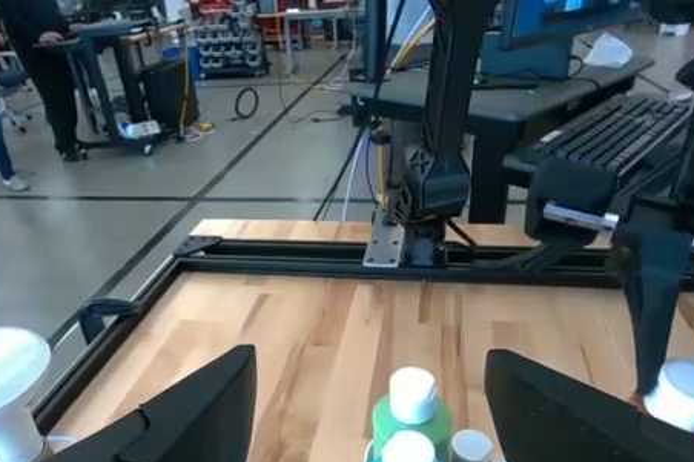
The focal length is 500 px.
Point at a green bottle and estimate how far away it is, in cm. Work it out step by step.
Location: (409, 409)
Endpoints: (373, 412), (452, 418)
Size in the image = √((452 − 373)² + (418 − 412)²) = 79 px
True size ≈ 4.9 cm
Depth = focal length × true size ÷ size in the image = 500 × 4.9 ÷ 79 = 31.0 cm
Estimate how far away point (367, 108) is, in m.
1.125
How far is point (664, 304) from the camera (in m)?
0.230
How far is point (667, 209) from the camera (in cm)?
24.0
